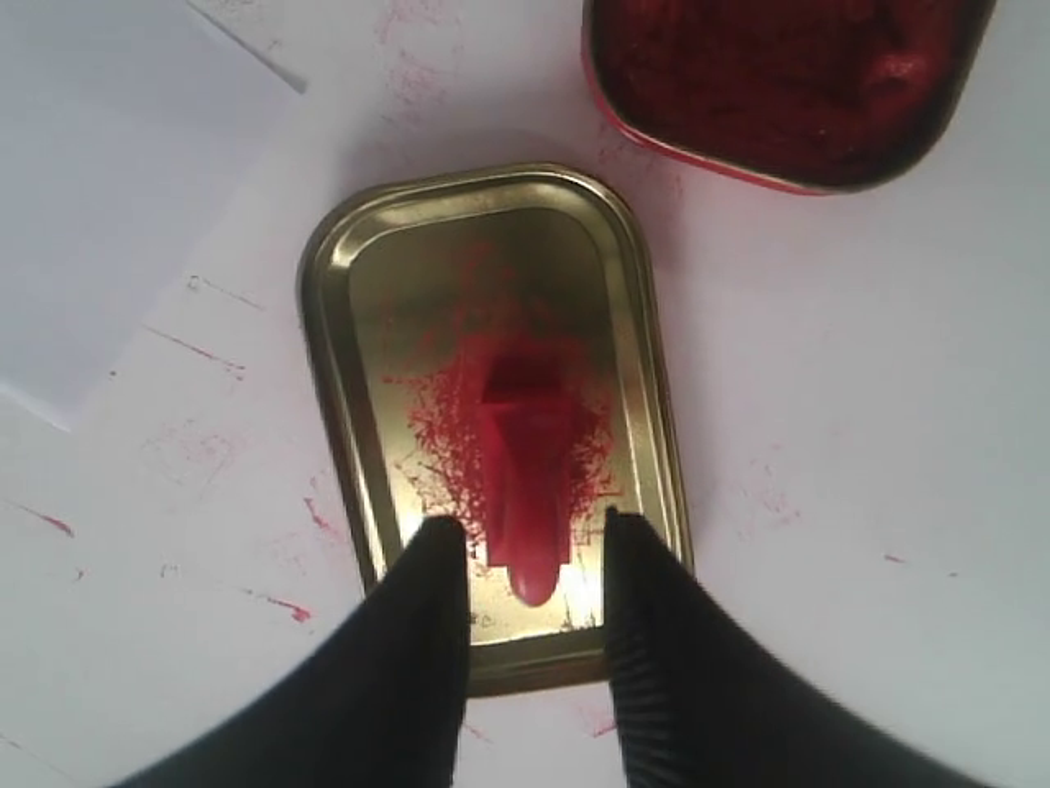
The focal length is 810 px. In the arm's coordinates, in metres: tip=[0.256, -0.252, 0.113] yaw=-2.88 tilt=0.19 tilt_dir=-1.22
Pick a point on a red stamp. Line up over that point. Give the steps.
Red stamp: at (529, 475)
Spot straight below the gripper: (534, 448)
Error right in the image ≈ -0.001 m
Error up in the image ≈ -0.005 m
Image right, in the arm's axes = (cos(yaw), sin(yaw)) = (cos(-2.88), sin(-2.88)) = (-0.966, -0.259)
Image up, in the arm's axes = (-sin(yaw), cos(yaw)) = (0.259, -0.966)
Move = error right × image right + error up × image up = -0.001 × (-0.966, -0.259) + (-0.005) × (0.259, -0.966) = (0.000, 0.005) m
Goal = tip + move = (0.256, -0.252) + (0.000, 0.005) = (0.256, -0.247) m
Length of the move = √(0.000² + 0.005²) = 0.005 m
Already lined up (within 0.02 m)? 0.005 < 0.02, so yes
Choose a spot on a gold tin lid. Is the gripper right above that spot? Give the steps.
Gold tin lid: at (328, 329)
Spot straight below the gripper: (534, 448)
Error right in the image ≈ -0.052 m
Error up in the image ≈ 0.024 m
Image right, in the arm's axes = (cos(yaw), sin(yaw)) = (cos(-2.88), sin(-2.88)) = (-0.966, -0.259)
Image up, in the arm's axes = (-sin(yaw), cos(yaw)) = (0.259, -0.966)
Move = error right × image right + error up × image up = -0.052 × (-0.966, -0.259) + 0.024 × (0.259, -0.966) = (0.056, -0.010) m
Goal = tip + move = (0.256, -0.252) + (0.056, -0.010) = (0.312, -0.262) m
Length of the move = √(0.056² + (-0.010)²) = 0.057 m
Lined up (within 0.02 m)? 0.057 ≥ 0.02, so no
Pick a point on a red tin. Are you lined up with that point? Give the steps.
Red tin: at (771, 81)
Spot straight below the gripper: (534, 448)
Error right in the image ≈ 0.052 m
Error up in the image ≈ 0.082 m
Image right, in the arm's axes = (cos(yaw), sin(yaw)) = (cos(-2.88), sin(-2.88)) = (-0.966, -0.259)
Image up, in the arm's axes = (-sin(yaw), cos(yaw)) = (0.259, -0.966)
Move = error right × image right + error up × image up = 0.052 × (-0.966, -0.259) + 0.082 × (0.259, -0.966) = (-0.029, -0.093) m
Goal = tip + move = (0.256, -0.252) + (-0.029, -0.093) = (0.227, -0.345) m
Length of the move = √((-0.029)² + (-0.093)²) = 0.097 m
Lined up (within 0.02 m)? 0.097 ≥ 0.02, so no
